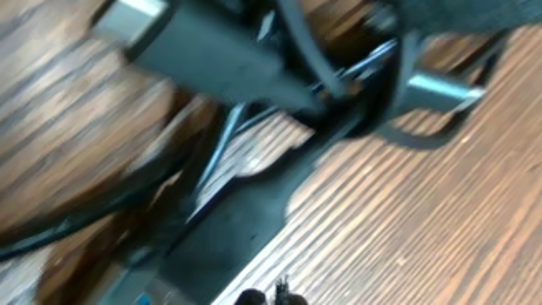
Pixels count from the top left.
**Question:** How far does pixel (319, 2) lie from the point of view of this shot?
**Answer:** 12.0 centimeters

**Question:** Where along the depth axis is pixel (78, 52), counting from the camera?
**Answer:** 9.4 centimeters

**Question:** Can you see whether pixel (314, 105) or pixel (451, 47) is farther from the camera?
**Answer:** pixel (451, 47)

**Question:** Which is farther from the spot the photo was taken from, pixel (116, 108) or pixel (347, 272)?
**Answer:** pixel (347, 272)

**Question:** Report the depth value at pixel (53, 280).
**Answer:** 10.4 centimeters

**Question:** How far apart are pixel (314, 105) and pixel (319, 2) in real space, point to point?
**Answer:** 2.7 centimeters

